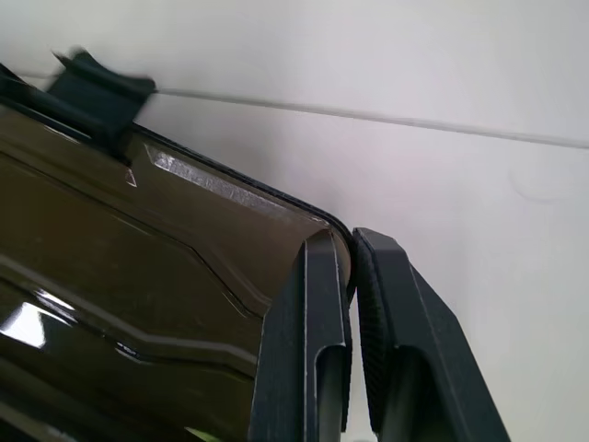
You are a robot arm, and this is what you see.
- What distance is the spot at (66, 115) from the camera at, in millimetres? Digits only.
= 115
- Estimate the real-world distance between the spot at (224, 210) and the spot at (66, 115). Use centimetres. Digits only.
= 6.0
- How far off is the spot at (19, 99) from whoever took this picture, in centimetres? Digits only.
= 12.1
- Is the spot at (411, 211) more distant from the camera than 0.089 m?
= yes
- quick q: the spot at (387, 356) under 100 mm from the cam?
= yes
